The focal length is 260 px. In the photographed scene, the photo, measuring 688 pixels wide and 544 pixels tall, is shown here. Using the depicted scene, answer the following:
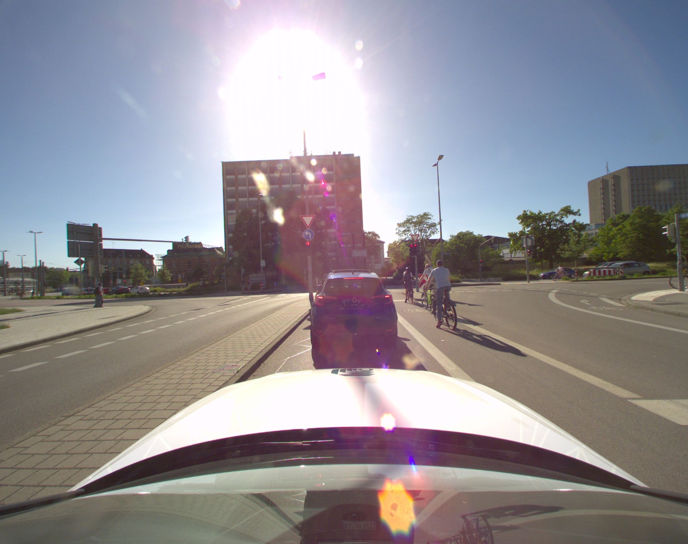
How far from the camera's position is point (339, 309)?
16.3ft

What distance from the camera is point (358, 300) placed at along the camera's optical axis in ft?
16.3

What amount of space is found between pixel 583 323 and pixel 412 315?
4.61 metres

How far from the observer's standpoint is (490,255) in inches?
1759

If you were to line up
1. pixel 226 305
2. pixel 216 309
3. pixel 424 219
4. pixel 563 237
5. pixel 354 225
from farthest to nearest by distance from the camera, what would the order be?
pixel 354 225
pixel 424 219
pixel 563 237
pixel 226 305
pixel 216 309

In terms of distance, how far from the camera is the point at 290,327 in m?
6.77

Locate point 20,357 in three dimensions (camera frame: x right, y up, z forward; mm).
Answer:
(-7354, -1921, 5763)

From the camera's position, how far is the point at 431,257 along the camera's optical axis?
49777 millimetres

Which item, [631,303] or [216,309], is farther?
[216,309]

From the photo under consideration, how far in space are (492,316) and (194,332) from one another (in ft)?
29.8

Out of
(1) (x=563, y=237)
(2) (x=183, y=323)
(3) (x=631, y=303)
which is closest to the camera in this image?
(2) (x=183, y=323)

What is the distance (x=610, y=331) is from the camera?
615 cm

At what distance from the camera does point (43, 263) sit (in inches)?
2113

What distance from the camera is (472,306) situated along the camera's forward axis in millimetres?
10641

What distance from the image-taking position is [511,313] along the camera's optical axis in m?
8.81

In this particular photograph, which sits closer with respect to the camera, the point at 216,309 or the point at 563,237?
the point at 216,309

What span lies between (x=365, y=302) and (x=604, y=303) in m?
11.4

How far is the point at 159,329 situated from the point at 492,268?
53.8m

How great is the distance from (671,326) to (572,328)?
238 centimetres

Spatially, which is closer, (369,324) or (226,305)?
(369,324)

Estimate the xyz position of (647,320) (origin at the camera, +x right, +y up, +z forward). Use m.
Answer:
(8.43, -1.39, 7.28)

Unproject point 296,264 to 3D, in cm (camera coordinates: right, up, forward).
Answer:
(-1029, 111, 5077)

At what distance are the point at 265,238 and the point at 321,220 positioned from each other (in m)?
12.4
